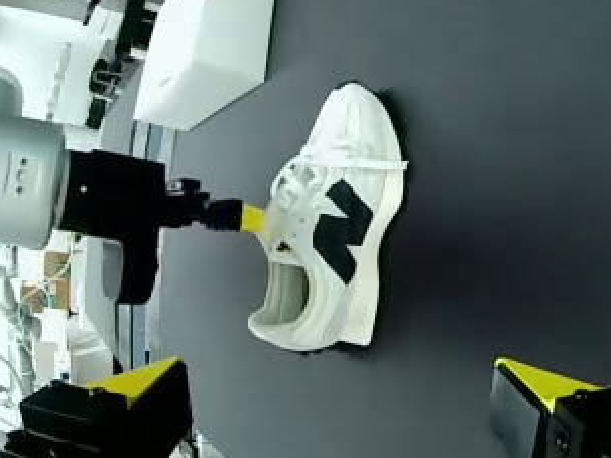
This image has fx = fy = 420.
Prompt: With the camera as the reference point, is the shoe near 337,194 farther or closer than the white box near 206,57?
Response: Closer.

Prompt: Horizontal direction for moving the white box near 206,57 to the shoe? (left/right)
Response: Right.

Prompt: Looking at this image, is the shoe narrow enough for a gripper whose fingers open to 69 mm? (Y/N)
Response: N.

